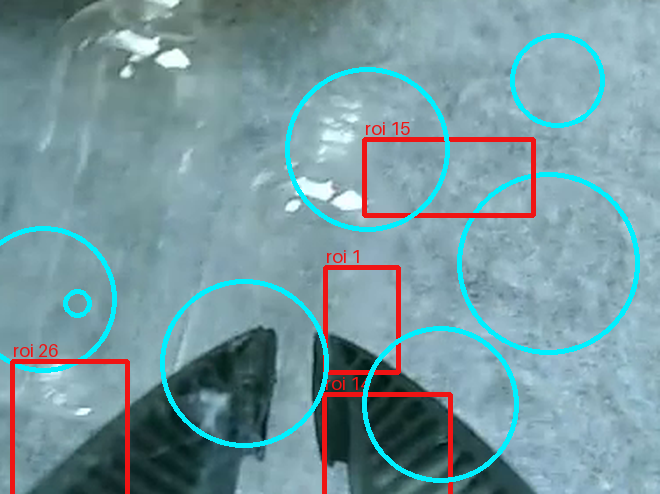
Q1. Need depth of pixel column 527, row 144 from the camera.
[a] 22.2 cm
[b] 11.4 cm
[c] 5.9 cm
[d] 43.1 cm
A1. a

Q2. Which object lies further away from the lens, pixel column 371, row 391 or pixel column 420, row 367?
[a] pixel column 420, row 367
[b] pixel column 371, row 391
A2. a

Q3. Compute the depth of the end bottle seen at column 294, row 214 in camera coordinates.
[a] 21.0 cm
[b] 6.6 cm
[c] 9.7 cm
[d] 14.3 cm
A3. a

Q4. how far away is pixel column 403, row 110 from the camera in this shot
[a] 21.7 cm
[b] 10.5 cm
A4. a

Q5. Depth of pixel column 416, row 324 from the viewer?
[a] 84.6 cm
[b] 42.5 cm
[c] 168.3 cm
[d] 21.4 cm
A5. d

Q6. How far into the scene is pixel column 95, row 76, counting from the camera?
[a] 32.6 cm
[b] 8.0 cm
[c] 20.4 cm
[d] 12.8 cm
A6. c

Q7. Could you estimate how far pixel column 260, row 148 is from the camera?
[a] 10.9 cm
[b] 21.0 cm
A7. b

